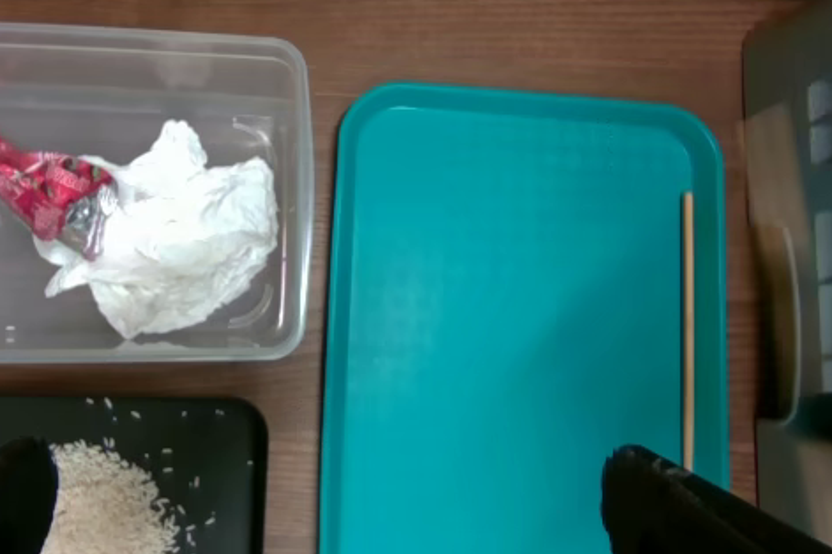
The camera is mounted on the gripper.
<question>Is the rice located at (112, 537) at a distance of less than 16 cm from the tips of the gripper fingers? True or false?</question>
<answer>false</answer>
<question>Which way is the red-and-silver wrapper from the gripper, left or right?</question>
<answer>It's left for the red-and-silver wrapper.</answer>
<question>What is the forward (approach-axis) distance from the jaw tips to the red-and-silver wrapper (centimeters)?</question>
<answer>About 27.0 cm.</answer>
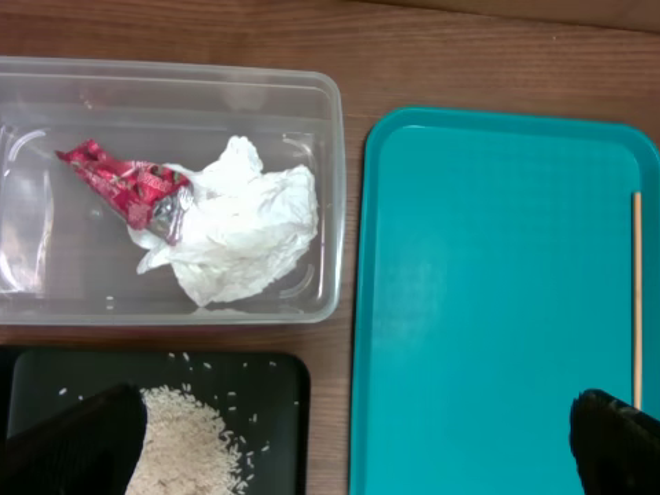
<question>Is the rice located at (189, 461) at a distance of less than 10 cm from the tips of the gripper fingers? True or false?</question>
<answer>false</answer>
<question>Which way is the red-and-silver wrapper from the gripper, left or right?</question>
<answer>It's left for the red-and-silver wrapper.</answer>
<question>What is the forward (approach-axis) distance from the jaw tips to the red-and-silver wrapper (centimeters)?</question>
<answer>About 27.0 cm.</answer>
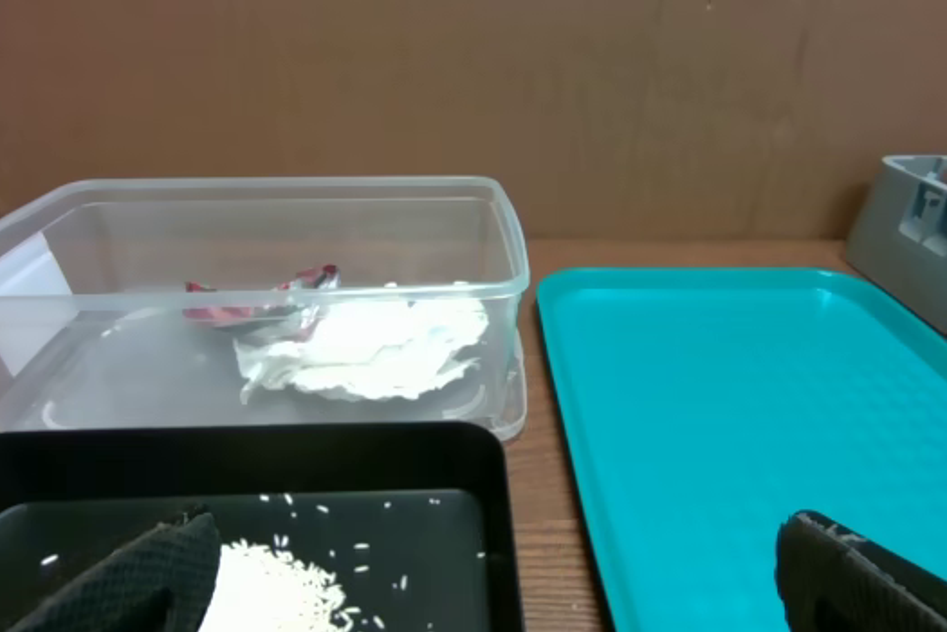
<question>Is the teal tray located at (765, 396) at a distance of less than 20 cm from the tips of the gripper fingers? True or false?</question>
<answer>false</answer>
